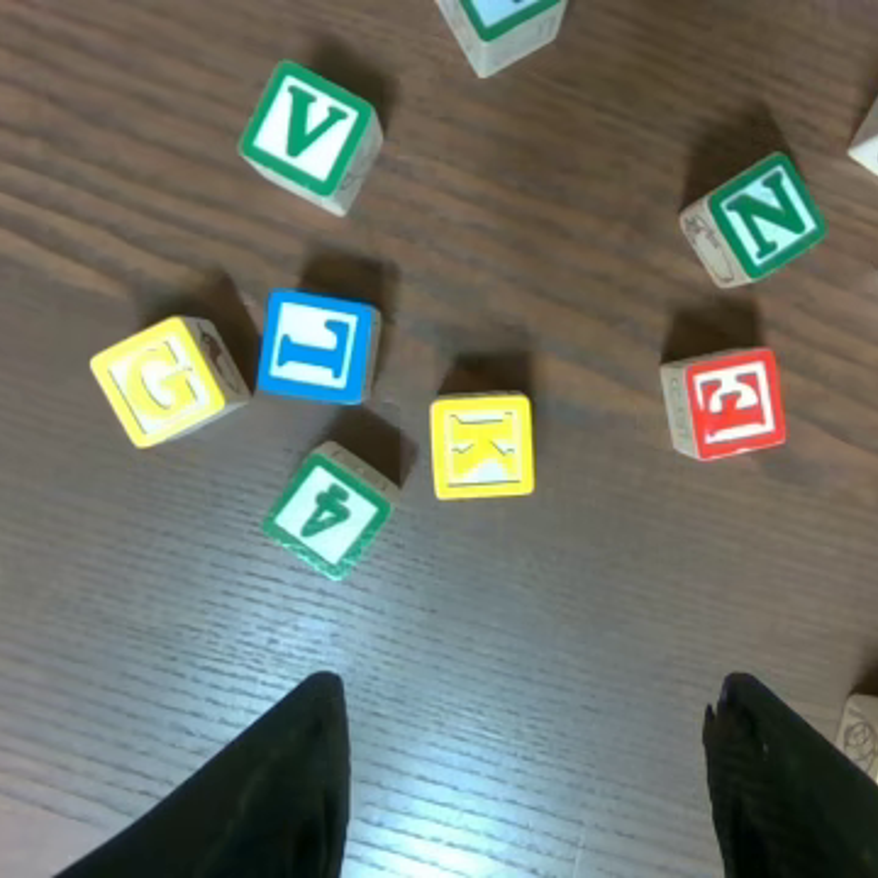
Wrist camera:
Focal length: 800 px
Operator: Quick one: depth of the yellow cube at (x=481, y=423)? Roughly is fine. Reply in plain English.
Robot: The camera is separated from the yellow cube at (x=481, y=423) by 24cm.
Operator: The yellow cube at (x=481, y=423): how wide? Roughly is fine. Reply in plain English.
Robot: The breadth of the yellow cube at (x=481, y=423) is about 3cm.
